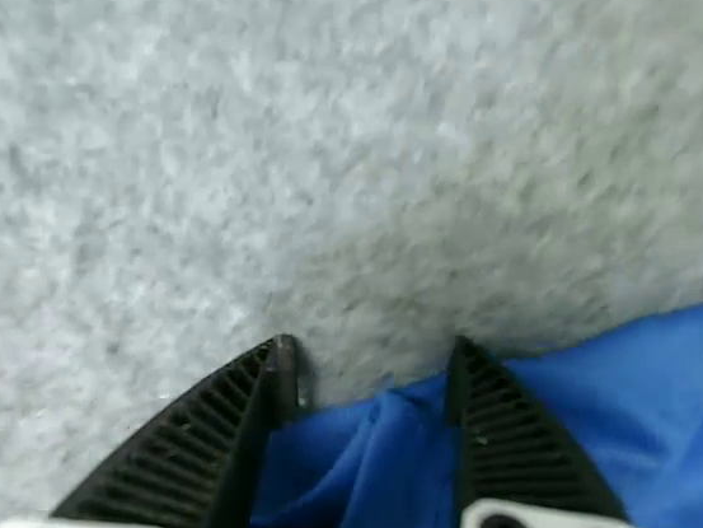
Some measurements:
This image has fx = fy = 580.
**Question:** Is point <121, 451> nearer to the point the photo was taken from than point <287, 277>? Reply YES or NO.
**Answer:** YES

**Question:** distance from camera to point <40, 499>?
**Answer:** 13.5 centimetres

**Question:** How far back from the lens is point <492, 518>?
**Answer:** 7.8 centimetres

